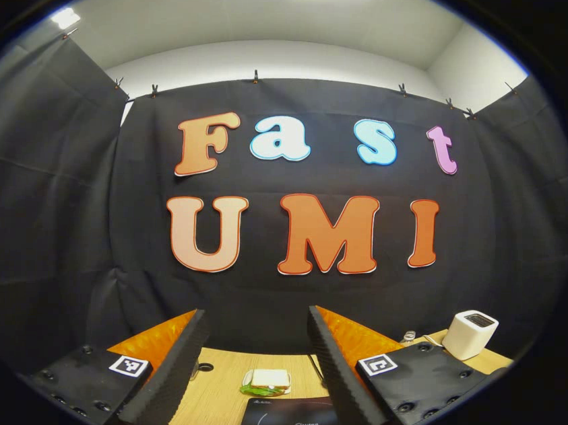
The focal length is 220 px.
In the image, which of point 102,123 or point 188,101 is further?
point 188,101

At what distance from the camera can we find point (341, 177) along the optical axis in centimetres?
81.7

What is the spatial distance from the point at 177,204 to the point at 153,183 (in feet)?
0.634

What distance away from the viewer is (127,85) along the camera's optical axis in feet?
3.145

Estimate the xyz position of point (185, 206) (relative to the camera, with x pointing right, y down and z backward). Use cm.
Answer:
(-39.3, -3.0, -80.0)

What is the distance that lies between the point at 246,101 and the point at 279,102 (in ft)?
0.523

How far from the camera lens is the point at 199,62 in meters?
1.015

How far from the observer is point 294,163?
83.2 centimetres

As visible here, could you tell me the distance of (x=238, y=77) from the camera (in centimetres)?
100.4

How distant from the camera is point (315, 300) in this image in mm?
737

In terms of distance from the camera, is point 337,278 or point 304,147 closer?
point 337,278

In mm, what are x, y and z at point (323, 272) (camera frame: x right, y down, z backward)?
(148, 244, -751)

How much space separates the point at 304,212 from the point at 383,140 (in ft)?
1.718

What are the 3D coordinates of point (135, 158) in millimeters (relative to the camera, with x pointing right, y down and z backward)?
(-704, -307, -830)

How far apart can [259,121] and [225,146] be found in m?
0.207

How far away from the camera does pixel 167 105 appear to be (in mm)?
925

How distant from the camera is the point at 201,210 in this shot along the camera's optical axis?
0.799m

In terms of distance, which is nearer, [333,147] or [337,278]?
[337,278]

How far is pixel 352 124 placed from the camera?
2.847 ft

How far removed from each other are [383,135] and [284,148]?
0.468 m

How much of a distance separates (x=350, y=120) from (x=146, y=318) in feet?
4.525
